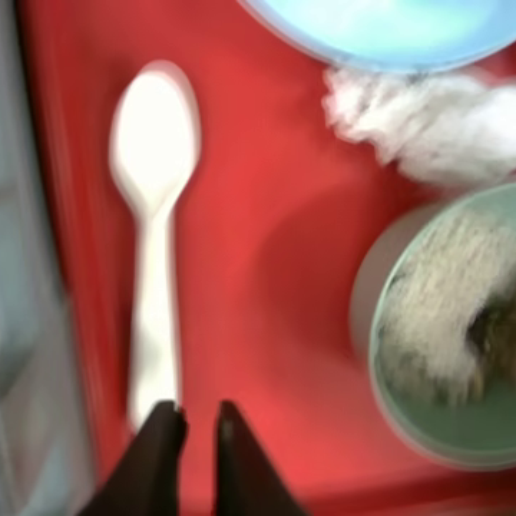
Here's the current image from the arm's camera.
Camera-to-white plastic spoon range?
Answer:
It's 186 millimeters away.
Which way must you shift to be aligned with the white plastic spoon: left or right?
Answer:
Left, I think.
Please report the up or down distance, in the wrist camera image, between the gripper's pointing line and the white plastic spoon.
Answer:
Move 40 millimeters up.
